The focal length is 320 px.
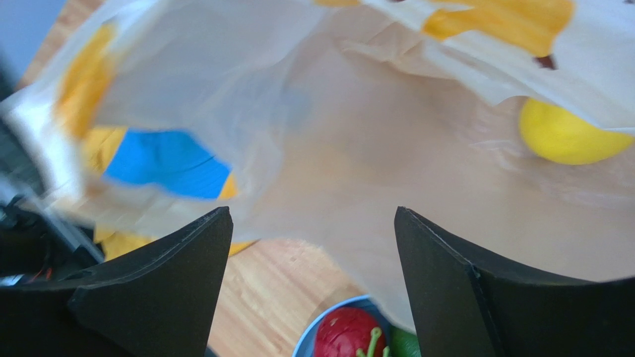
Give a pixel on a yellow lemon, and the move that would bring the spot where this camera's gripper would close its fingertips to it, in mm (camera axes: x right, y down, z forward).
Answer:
[563, 134], offset (186, -49, 85)

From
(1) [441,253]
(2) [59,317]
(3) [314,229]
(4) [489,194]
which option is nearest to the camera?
(2) [59,317]

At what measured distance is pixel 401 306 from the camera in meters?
0.292

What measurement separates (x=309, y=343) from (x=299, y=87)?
0.273m

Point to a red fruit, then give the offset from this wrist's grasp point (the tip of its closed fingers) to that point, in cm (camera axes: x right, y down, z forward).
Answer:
[347, 334], offset (2.9, 11.5, 11.7)

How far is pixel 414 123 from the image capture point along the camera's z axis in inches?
13.14

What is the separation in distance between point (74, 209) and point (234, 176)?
0.250 metres

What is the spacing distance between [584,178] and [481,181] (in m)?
0.081

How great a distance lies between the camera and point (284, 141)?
355mm

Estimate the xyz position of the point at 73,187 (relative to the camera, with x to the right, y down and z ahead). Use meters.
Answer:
(-0.077, 0.003, 0.102)

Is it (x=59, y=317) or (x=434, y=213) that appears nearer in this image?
(x=59, y=317)

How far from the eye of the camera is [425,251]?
0.107 meters

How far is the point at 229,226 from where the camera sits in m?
0.146

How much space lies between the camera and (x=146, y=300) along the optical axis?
0.075 meters

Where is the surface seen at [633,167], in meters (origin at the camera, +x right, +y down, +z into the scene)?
(0.263, -0.008, 0.260)

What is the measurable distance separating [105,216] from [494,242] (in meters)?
0.310

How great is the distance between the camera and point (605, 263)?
272mm

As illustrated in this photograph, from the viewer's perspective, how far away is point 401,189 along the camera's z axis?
330 mm

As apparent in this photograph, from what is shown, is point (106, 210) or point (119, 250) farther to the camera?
point (119, 250)
